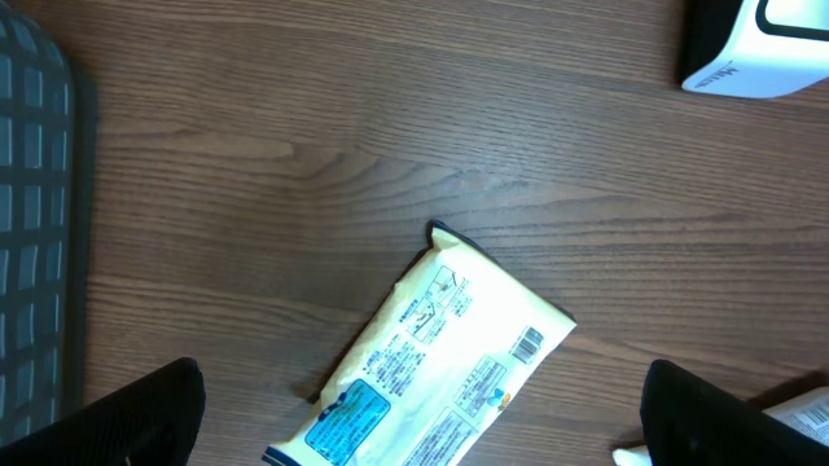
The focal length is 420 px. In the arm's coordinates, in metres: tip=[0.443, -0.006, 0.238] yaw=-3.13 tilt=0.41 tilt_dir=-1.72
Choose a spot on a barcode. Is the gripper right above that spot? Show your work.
Barcode: at (531, 341)
Where the gripper would land: (393, 259)
Gap right in the picture ~ 0.101 m
Gap up in the picture ~ -0.055 m
Picture right, in the arm's axes = (cos(yaw), sin(yaw)) = (cos(-3.13), sin(-3.13)) = (-1.000, -0.012)
Picture up, in the arm's axes = (-sin(yaw), cos(yaw)) = (0.012, -1.000)
Move = gap right * picture right + gap up * picture up = 0.101 * (-1.000, -0.012) + (-0.055) * (0.012, -1.000) = (-0.102, 0.054) m
New position = tip + move = (0.443, -0.006) + (-0.102, 0.054) = (0.341, 0.048) m
Length of the move = sqrt((-0.102)**2 + 0.054**2) = 0.115 m
Lined up (within 0.02 m)? 0.115 >= 0.02, so no
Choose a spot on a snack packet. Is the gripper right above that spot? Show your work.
Snack packet: at (461, 334)
Where the gripper would land: (393, 259)
Gap right in the picture ~ 0.051 m
Gap up in the picture ~ -0.054 m
Picture right, in the arm's axes = (cos(yaw), sin(yaw)) = (cos(-3.13), sin(-3.13)) = (-1.000, -0.012)
Picture up, in the arm's axes = (-sin(yaw), cos(yaw)) = (0.012, -1.000)
Move = gap right * picture right + gap up * picture up = 0.051 * (-1.000, -0.012) + (-0.054) * (0.012, -1.000) = (-0.052, 0.053) m
New position = tip + move = (0.443, -0.006) + (-0.052, 0.053) = (0.391, 0.047) m
Length of the move = sqrt((-0.052)**2 + 0.053**2) = 0.074 m
Lined up (within 0.02 m)? 0.074 >= 0.02, so no
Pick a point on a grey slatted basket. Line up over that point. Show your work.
Grey slatted basket: at (47, 91)
Where the gripper would land: (393, 259)
Gap right in the picture ~ -0.213 m
Gap up in the picture ~ 0.110 m
Picture right, in the arm's axes = (cos(yaw), sin(yaw)) = (cos(-3.13), sin(-3.13)) = (-1.000, -0.012)
Picture up, in the arm's axes = (-sin(yaw), cos(yaw)) = (0.012, -1.000)
Move = gap right * picture right + gap up * picture up = -0.213 * (-1.000, -0.012) + 0.110 * (0.012, -1.000) = (0.214, -0.107) m
New position = tip + move = (0.443, -0.006) + (0.214, -0.107) = (0.657, -0.113) m
Length of the move = sqrt(0.214**2 + (-0.107)**2) = 0.239 m
Lined up before moving (within 0.02 m)? 0.239 >= 0.02, so no
